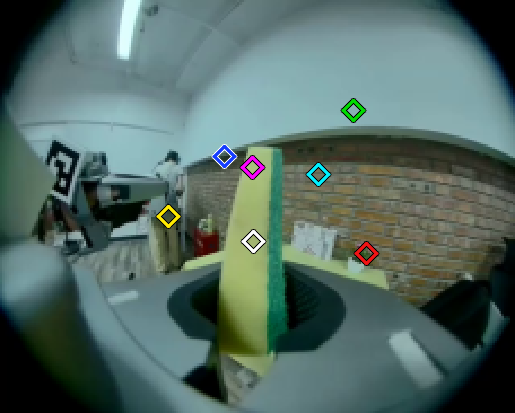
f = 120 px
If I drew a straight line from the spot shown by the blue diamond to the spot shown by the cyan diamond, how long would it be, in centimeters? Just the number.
104.7
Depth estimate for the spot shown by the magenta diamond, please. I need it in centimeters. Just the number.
9.4
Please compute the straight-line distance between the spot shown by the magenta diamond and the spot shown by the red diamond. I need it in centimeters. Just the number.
65.3
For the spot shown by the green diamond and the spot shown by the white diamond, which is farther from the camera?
spot shown by the green diamond
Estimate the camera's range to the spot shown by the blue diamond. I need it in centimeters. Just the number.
132.2
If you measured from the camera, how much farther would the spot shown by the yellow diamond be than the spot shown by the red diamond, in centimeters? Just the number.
75.8
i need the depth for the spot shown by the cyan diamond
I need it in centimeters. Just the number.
67.0
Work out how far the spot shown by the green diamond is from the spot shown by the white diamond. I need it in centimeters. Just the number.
71.3
